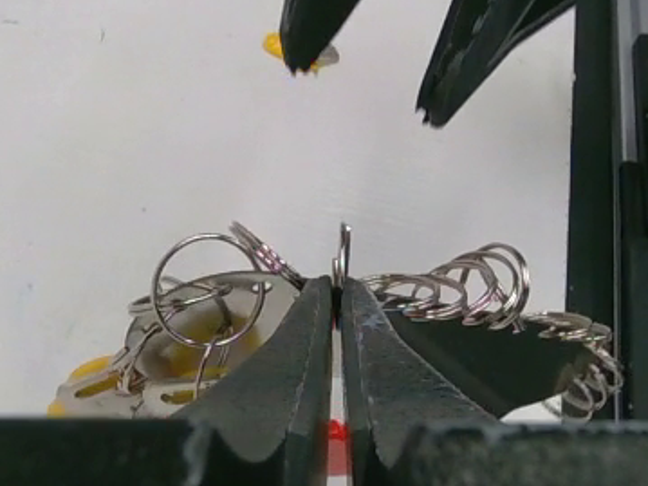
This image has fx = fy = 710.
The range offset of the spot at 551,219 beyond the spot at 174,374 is 28 cm.
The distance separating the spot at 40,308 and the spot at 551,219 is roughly 31 cm.
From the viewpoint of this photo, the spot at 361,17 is 55 cm away.
